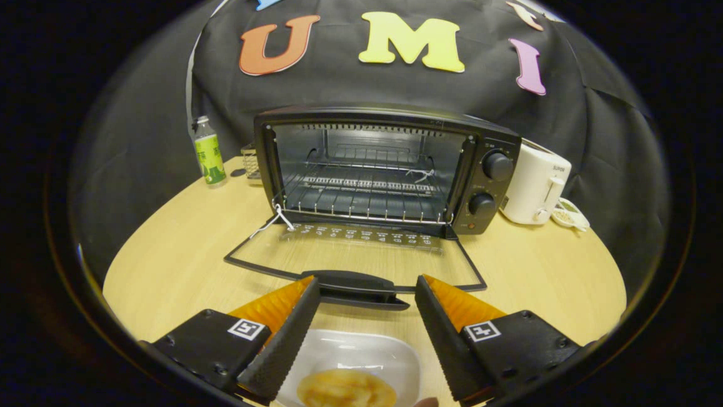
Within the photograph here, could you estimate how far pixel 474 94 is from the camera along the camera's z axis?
1.613 feet

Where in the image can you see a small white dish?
(569,215)

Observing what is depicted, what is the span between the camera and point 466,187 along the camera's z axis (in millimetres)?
228

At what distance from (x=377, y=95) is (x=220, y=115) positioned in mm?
596

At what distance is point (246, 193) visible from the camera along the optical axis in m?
0.397

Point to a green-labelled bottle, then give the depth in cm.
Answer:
(209, 151), 35.1 cm

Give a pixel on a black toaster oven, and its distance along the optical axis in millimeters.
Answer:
(385,167), 423 millimeters

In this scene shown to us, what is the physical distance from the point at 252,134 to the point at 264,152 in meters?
0.484

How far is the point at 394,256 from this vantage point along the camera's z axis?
0.263 meters

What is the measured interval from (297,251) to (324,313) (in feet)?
0.369

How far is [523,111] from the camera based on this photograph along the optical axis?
1.587 ft

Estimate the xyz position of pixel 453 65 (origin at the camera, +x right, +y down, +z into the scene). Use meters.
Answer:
(0.296, -0.524, 0.448)

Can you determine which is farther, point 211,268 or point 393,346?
point 211,268

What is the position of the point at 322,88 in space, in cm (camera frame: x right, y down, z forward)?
(-12.6, -40.8, 51.8)

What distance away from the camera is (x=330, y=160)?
44.1cm

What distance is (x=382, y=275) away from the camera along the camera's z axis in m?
0.233

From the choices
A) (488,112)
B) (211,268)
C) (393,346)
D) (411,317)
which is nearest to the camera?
(393,346)

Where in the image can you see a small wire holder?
(251,162)

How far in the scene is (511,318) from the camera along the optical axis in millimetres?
59

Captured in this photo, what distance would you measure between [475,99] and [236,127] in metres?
0.848

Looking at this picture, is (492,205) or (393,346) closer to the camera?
(393,346)

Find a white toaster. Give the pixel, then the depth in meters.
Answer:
(535, 184), 0.259 meters
